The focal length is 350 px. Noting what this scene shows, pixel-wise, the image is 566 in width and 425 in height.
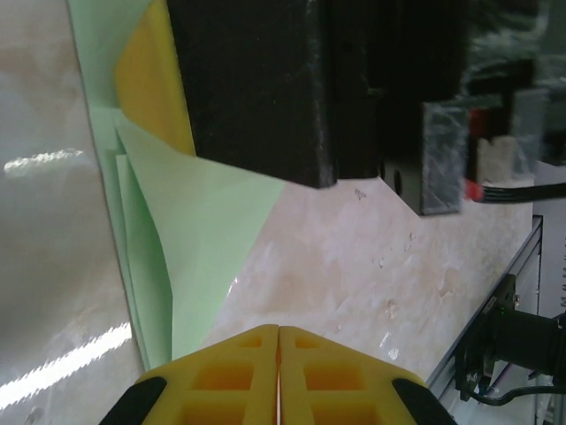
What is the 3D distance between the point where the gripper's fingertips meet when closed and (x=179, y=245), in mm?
58

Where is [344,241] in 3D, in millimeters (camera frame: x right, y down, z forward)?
(39, 15, 205)

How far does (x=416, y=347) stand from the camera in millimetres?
291

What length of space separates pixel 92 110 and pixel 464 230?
1.136 ft

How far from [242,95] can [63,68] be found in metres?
0.062

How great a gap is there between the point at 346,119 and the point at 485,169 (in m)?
0.030

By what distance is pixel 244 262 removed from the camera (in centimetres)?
15.4

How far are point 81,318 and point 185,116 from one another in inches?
2.98

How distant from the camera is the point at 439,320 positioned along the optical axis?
1.059 feet

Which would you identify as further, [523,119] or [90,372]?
[90,372]

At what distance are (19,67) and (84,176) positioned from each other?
3.3 centimetres

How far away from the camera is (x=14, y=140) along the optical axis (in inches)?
3.69

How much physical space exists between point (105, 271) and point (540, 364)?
0.439 m

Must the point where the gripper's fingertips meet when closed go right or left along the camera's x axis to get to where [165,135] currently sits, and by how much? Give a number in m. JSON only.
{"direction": "left", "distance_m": 0.029}

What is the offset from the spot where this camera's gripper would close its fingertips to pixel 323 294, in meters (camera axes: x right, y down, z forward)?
(0.025, 0.010, 0.102)

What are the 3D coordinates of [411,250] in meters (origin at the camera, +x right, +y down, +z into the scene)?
(0.104, 0.027, 0.267)

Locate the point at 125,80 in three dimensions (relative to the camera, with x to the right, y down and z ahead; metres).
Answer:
(-0.043, -0.038, 0.098)

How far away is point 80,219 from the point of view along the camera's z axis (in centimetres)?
10.7

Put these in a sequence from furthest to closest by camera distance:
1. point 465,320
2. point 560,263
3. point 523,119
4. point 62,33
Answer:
point 560,263 → point 465,320 → point 62,33 → point 523,119

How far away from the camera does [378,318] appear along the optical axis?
241 mm

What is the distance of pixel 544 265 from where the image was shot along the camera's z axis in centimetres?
65.5

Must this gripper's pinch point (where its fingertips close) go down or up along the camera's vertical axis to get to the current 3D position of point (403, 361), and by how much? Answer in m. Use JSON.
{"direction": "down", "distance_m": 0.083}

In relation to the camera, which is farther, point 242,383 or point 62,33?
point 62,33

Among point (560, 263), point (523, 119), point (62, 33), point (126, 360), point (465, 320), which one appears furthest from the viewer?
point (560, 263)

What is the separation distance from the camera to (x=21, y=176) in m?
0.095

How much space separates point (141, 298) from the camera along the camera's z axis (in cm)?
12.3

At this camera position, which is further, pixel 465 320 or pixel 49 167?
pixel 465 320
